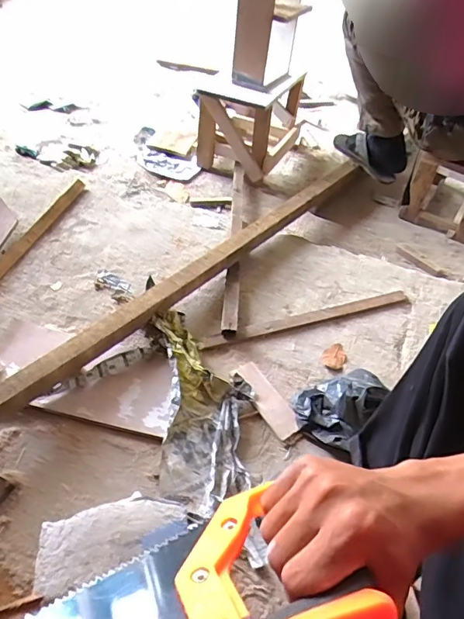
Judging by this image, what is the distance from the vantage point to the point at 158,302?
946 millimetres

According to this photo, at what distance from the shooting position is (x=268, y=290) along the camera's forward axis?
1.109m

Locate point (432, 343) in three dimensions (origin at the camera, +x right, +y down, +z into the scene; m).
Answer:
(0.220, 0.037, 0.508)

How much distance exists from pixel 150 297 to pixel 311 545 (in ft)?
2.430

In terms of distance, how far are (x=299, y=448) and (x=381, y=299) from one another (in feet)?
1.540

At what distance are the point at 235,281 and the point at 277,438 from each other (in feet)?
1.304

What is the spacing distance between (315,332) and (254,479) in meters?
0.368

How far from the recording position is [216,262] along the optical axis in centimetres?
106.6

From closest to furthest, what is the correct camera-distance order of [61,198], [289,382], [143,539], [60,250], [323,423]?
[143,539] < [323,423] < [289,382] < [60,250] < [61,198]

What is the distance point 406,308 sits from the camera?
1.107 m

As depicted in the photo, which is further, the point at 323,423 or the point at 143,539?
the point at 323,423

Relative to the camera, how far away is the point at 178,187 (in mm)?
1420

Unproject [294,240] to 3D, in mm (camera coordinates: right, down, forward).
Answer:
(169, -188, 1255)

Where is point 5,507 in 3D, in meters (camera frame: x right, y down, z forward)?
(-0.351, 0.307, 0.717)

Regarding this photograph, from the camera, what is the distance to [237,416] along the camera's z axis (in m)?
0.843

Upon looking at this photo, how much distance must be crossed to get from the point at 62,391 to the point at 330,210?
92.2 centimetres

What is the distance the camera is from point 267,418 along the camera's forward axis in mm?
862

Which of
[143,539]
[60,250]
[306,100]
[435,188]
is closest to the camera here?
[143,539]

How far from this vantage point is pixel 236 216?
1.272 metres

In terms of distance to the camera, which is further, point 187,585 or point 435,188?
point 435,188

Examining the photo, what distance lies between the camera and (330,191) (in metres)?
1.359

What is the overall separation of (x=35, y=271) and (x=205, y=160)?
0.687m

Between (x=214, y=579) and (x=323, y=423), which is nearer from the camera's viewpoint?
(x=214, y=579)
